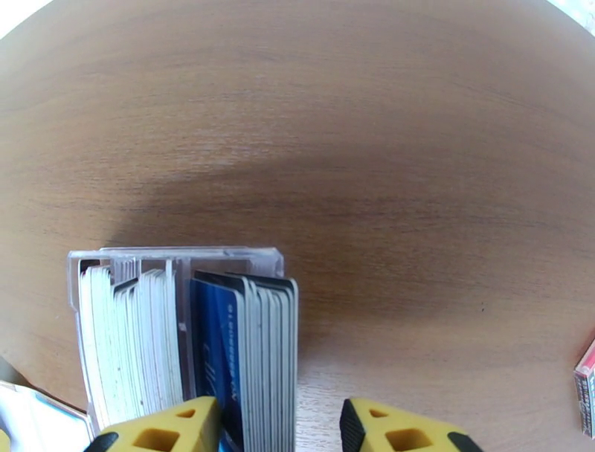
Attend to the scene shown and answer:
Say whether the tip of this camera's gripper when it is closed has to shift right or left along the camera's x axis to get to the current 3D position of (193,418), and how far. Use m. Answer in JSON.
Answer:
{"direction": "left", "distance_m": 0.029}

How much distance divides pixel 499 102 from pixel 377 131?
8.9cm

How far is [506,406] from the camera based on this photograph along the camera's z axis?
5.44 inches

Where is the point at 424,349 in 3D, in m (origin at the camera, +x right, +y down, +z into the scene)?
(0.067, 0.053, 0.144)

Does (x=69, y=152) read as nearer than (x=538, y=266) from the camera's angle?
No

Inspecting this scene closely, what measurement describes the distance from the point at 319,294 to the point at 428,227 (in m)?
0.064

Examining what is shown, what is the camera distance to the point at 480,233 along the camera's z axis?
143 mm

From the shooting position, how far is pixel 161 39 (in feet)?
0.519

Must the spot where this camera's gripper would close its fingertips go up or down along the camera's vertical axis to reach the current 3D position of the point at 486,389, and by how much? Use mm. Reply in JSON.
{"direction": "down", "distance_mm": 34}

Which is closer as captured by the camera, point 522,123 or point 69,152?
point 522,123

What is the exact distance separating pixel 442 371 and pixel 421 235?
7.4 cm

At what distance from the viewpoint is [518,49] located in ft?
0.461

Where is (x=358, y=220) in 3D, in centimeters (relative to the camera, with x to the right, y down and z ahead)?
(3.1, -1.2, 14.8)

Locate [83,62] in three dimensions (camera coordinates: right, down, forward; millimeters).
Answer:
(-161, -141, 163)

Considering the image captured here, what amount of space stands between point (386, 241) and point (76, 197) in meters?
0.183

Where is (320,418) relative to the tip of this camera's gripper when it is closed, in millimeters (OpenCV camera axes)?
(12, 42, 57)

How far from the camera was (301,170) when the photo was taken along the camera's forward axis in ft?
0.492

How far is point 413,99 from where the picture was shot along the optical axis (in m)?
0.146

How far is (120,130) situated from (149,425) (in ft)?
0.536

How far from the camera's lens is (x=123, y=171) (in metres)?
0.157

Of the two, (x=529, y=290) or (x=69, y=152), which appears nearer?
(x=529, y=290)

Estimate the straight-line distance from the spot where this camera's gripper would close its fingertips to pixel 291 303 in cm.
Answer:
3.5

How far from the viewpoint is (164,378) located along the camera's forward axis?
0.100m

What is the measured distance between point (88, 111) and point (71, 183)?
0.166 ft

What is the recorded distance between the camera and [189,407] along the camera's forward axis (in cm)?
7.6
